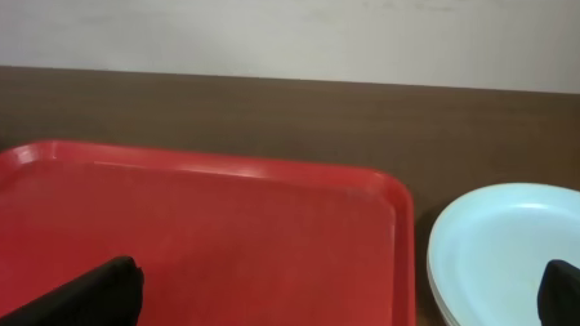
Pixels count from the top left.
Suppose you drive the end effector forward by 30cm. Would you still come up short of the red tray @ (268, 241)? nope
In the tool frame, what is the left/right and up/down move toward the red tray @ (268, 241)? 5.7cm to the left and 15.2cm down
